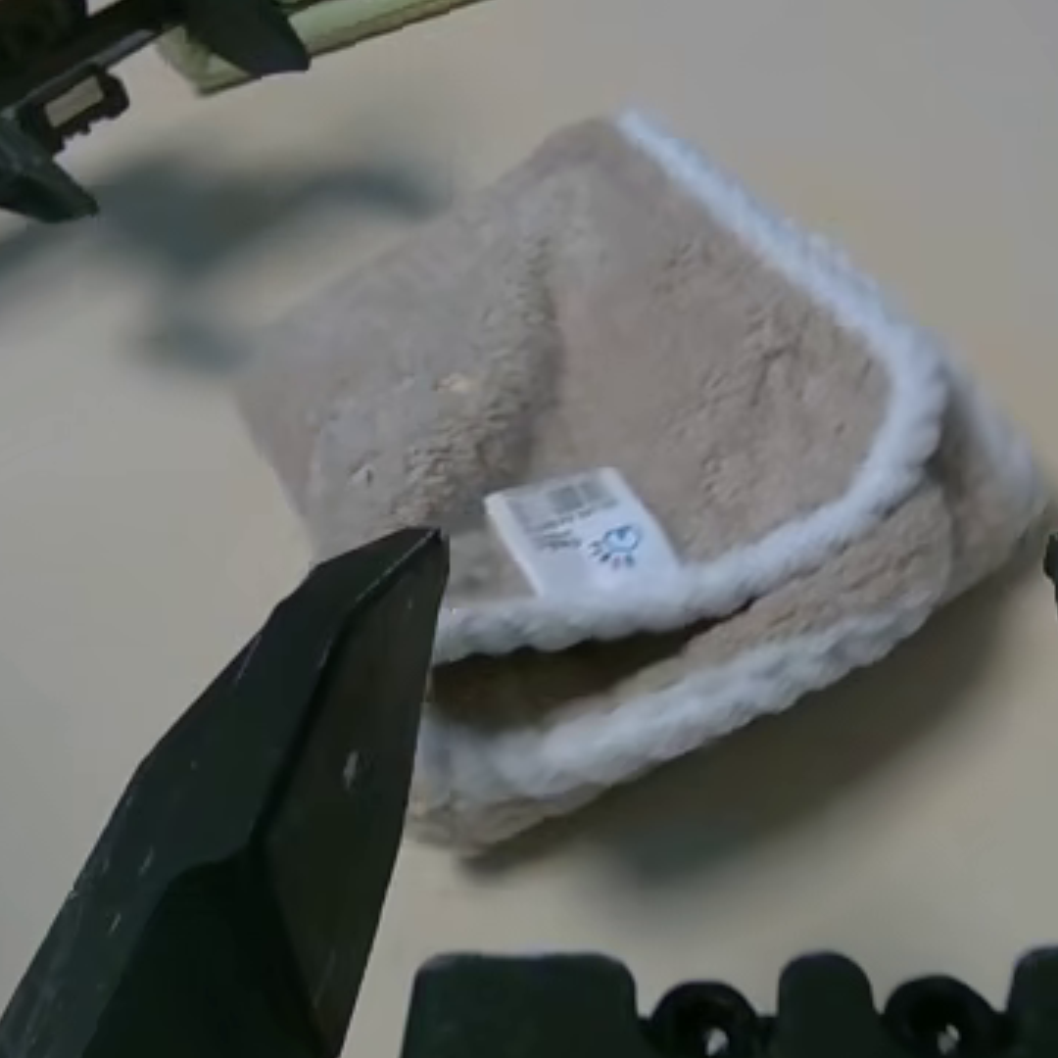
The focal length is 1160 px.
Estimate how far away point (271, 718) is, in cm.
8.7
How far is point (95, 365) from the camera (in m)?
0.363
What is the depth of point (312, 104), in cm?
46.2
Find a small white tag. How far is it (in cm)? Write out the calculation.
Position in the image: (574, 533)
Edges: (509, 550), (653, 520)
Apparent span = sqrt((653 - 509)**2 + (550 - 520)**2) = 147 px
Physical span ~ 2.7 cm
Distance from the camera = focal length * physical span / apparent span = 1160 * 2.7 / 147 = 21.3 cm
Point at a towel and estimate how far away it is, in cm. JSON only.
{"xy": [615, 312], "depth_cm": 24.8}
